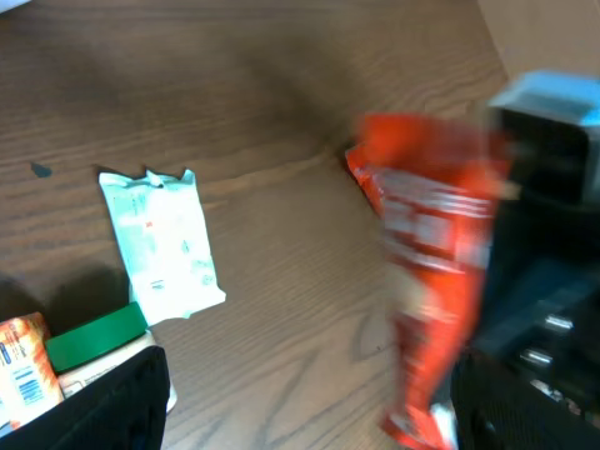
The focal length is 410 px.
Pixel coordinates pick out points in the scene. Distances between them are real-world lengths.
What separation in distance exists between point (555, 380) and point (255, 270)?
28.9 centimetres

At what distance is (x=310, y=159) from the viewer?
1.562 feet

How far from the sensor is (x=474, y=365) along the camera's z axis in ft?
0.277

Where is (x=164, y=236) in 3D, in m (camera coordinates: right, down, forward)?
(-0.115, 0.010, 0.348)

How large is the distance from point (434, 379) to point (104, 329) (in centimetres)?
22.5

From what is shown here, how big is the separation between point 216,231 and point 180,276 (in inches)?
2.58

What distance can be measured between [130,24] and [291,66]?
0.594ft

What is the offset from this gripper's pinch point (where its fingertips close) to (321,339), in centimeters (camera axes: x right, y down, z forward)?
(2.3, 9.0, 34.4)

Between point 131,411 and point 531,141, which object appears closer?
point 131,411

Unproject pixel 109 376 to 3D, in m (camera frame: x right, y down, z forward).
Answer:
(-0.036, 0.029, 0.077)

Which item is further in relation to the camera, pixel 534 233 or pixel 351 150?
pixel 351 150

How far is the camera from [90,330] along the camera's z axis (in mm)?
273

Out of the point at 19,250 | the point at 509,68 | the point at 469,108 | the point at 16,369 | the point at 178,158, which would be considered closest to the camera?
the point at 16,369

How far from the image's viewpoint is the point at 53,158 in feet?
1.101

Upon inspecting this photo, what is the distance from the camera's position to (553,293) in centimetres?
14.9

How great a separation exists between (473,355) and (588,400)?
12.7 centimetres

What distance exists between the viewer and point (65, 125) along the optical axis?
345 millimetres

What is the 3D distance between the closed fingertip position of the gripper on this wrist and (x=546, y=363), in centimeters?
12.8

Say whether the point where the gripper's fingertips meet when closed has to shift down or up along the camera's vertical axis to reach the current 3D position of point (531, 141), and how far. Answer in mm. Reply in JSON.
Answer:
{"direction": "up", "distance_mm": 67}

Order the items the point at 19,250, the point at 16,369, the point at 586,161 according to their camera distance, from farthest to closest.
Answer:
1. the point at 19,250
2. the point at 16,369
3. the point at 586,161

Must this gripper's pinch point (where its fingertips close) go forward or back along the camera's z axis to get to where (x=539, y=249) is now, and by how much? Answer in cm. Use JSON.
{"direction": "forward", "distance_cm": 6.9}

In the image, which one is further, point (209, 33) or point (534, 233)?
point (209, 33)

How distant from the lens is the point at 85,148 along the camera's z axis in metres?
0.350

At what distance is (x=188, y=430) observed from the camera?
0.350 meters

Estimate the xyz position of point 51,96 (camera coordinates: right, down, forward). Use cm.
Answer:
(-20.9, -10.8, 34.4)

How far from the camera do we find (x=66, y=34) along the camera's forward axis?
360mm

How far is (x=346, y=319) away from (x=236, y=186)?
0.193m
